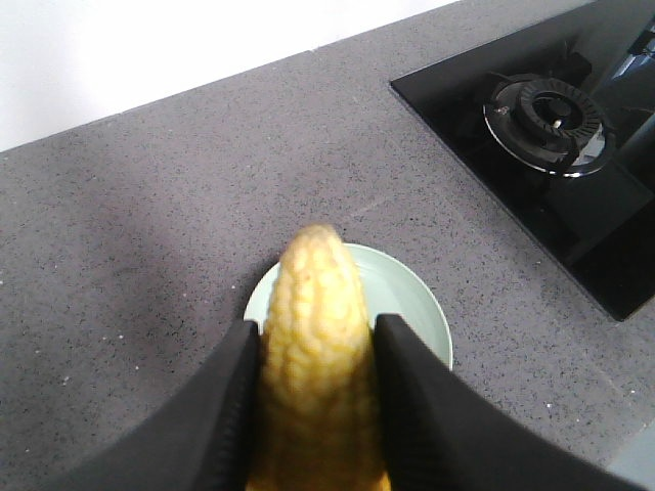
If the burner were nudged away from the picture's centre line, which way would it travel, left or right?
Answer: right
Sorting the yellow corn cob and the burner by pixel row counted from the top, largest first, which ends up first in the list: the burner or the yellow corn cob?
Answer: the yellow corn cob
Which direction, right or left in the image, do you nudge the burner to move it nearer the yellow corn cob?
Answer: left
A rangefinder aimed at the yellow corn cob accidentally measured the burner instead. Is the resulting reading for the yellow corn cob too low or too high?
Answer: too high
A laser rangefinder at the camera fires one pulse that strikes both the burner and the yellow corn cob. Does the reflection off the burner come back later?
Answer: yes
